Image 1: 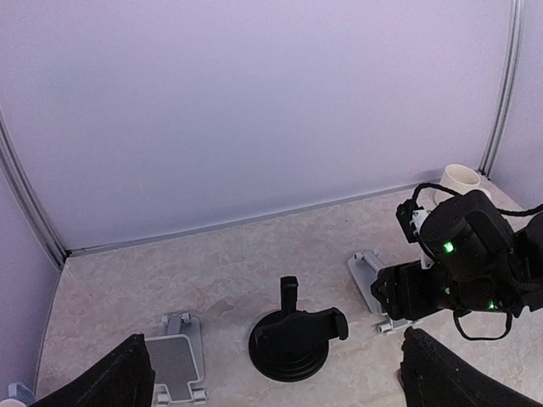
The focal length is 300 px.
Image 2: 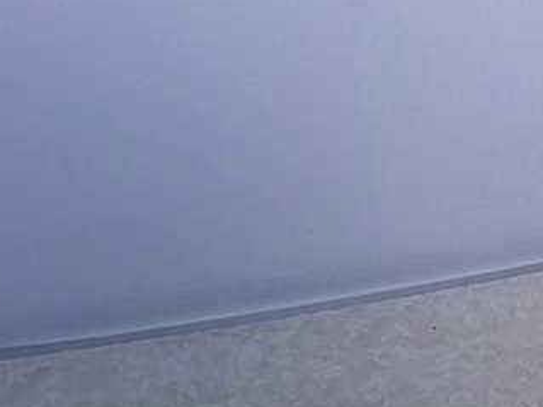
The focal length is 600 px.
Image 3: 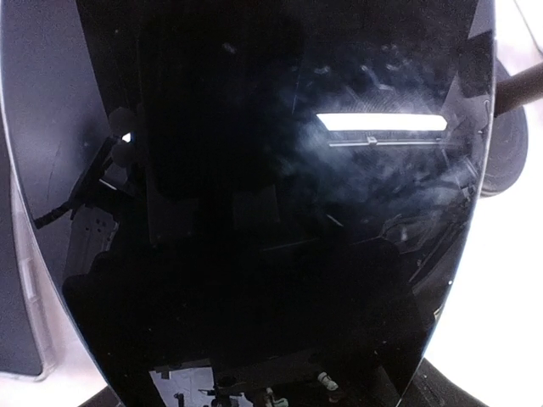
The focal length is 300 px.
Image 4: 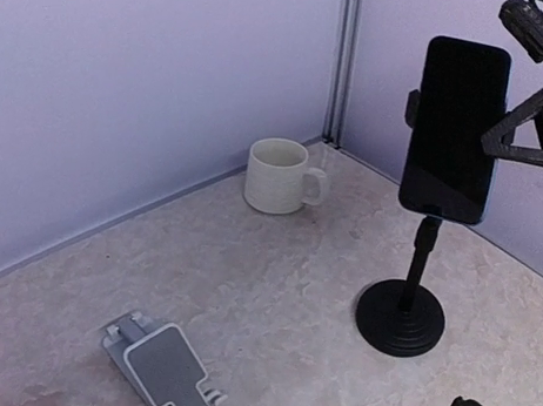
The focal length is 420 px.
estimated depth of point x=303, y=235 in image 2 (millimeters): 623
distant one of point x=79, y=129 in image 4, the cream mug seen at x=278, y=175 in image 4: cream mug seen at x=278, y=175 in image 4
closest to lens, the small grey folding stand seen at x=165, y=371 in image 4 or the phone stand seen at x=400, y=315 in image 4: small grey folding stand
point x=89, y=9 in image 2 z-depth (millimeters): 469
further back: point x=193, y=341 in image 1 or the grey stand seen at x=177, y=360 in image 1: point x=193, y=341 in image 1
